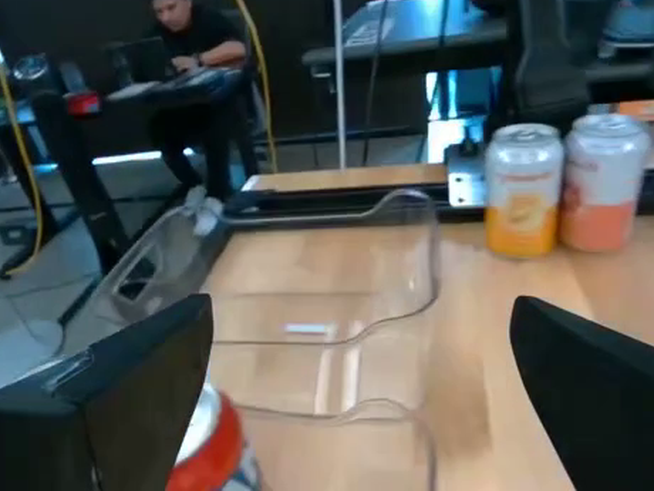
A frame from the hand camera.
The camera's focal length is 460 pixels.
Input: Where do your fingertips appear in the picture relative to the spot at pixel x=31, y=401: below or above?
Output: above
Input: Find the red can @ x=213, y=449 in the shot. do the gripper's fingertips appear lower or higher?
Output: higher
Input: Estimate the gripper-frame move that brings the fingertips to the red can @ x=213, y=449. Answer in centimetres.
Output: left by 5.1 cm / down by 10.0 cm / forward by 6.1 cm
